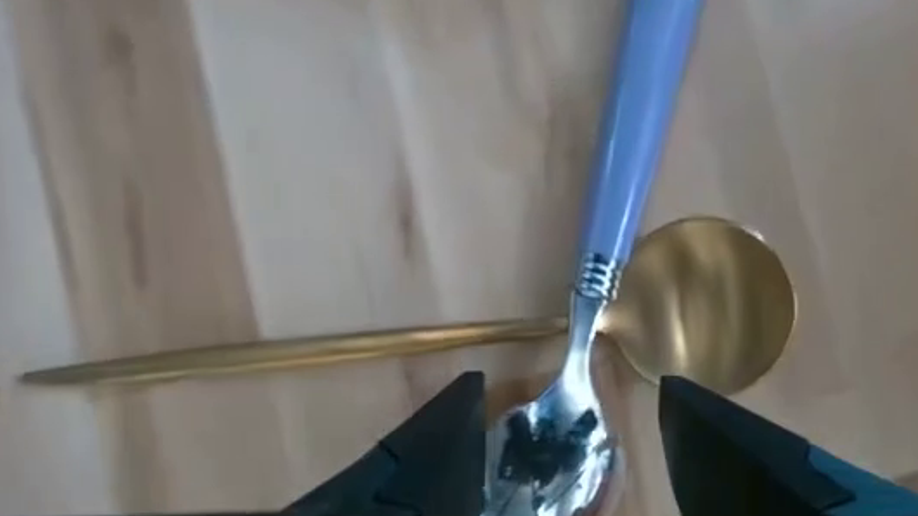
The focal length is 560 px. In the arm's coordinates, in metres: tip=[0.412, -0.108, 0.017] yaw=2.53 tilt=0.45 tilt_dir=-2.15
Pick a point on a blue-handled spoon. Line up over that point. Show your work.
Blue-handled spoon: at (551, 464)
Where the gripper would land: (583, 389)
Error right in the picture ~ -0.007 m
Error up in the picture ~ -0.017 m
Picture right, in the arm's axes = (cos(yaw), sin(yaw)) = (cos(2.53), sin(2.53)) = (-0.819, 0.574)
Picture up, in the arm's axes = (-sin(yaw), cos(yaw)) = (-0.574, -0.819)
Move = error right * picture right + error up * picture up = -0.007 * (-0.819, 0.574) + (-0.017) * (-0.574, -0.819) = (0.015, 0.010) m
Goal = tip + move = (0.412, -0.108) + (0.015, 0.010) = (0.427, -0.098) m
Length of the move = sqrt(0.015**2 + 0.010**2) = 0.018 m
Already lined up (within 0.02 m)? 0.018 < 0.02, so yes
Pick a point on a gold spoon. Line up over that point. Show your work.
Gold spoon: at (702, 310)
Where the gripper would land: (583, 389)
Error right in the picture ~ 0.028 m
Error up in the picture ~ 0.018 m
Picture right, in the arm's axes = (cos(yaw), sin(yaw)) = (cos(2.53), sin(2.53)) = (-0.819, 0.574)
Picture up, in the arm's axes = (-sin(yaw), cos(yaw)) = (-0.574, -0.819)
Move = error right * picture right + error up * picture up = 0.028 * (-0.819, 0.574) + 0.018 * (-0.574, -0.819) = (-0.033, 0.001) m
Goal = tip + move = (0.412, -0.108) + (-0.033, 0.001) = (0.379, -0.107) m
Length of the move = sqrt((-0.033)**2 + 0.001**2) = 0.033 m
Already lined up (within 0.02 m)? 0.033 >= 0.02, so no
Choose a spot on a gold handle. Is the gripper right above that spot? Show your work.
Gold handle: at (321, 350)
Where the gripper would land: (583, 389)
Error right in the picture ~ -0.062 m
Error up in the picture ~ 0.009 m
Picture right, in the arm's axes = (cos(yaw), sin(yaw)) = (cos(2.53), sin(2.53)) = (-0.819, 0.574)
Picture up, in the arm's axes = (-sin(yaw), cos(yaw)) = (-0.574, -0.819)
Move = error right * picture right + error up * picture up = -0.062 * (-0.819, 0.574) + 0.009 * (-0.574, -0.819) = (0.046, -0.043) m
Goal = tip + move = (0.412, -0.108) + (0.046, -0.043) = (0.458, -0.151) m
Length of the move = sqrt(0.046**2 + (-0.043)**2) = 0.063 m
Lined up (within 0.02 m)? 0.063 >= 0.02, so no
